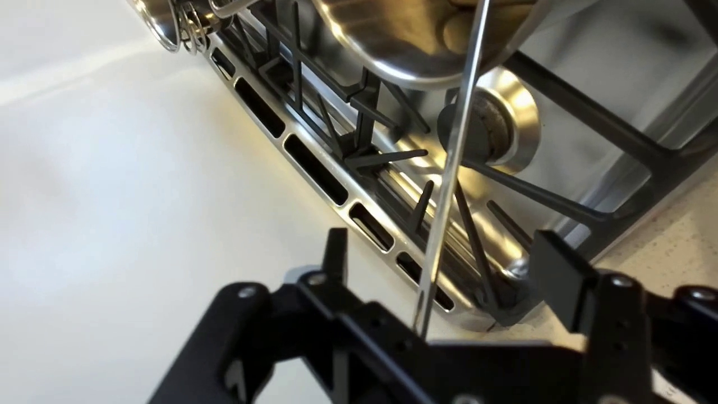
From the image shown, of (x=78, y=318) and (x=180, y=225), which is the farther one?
(x=180, y=225)

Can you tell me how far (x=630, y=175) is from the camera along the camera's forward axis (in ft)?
0.96

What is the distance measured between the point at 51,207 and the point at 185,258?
0.678ft

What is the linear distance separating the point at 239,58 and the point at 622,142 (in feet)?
1.97

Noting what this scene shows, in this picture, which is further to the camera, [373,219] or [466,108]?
[373,219]

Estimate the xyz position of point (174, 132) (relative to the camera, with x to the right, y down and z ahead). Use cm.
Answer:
(-31.1, -11.8, 68.3)

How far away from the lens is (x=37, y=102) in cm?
67.7

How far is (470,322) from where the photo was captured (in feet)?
1.58

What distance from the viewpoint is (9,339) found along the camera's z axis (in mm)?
475

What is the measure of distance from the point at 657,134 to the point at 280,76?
50.4 cm

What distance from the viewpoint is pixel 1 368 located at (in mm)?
457

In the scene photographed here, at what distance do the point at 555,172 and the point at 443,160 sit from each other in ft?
0.36

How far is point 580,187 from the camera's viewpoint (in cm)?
36.0

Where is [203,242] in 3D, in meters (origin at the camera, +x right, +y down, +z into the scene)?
(-0.222, 0.054, 0.575)

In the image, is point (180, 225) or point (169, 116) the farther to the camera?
point (169, 116)

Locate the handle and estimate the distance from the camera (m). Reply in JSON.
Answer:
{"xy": [453, 163], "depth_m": 0.159}

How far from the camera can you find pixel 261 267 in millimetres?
563

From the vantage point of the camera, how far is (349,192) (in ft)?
1.84
